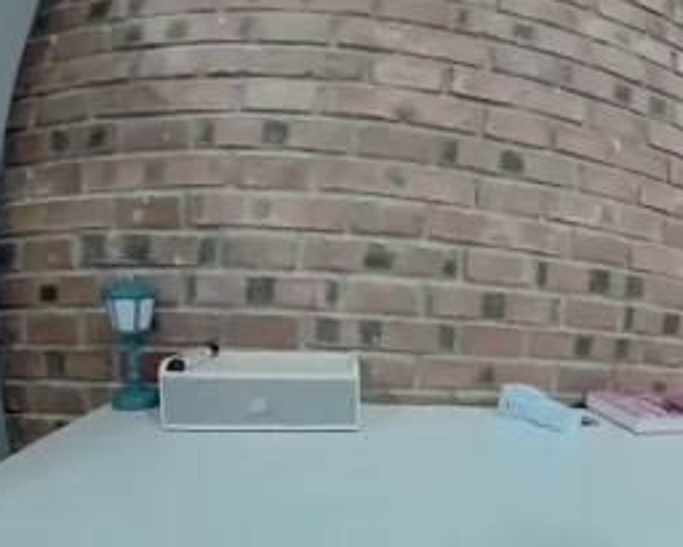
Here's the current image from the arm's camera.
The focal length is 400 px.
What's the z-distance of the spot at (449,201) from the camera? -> The depth is 62.0 cm.
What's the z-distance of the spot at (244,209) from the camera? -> The depth is 63.6 cm.
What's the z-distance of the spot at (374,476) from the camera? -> The depth is 35.5 cm.
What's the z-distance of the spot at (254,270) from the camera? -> The depth is 63.1 cm.
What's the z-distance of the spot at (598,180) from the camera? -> The depth is 60.9 cm.
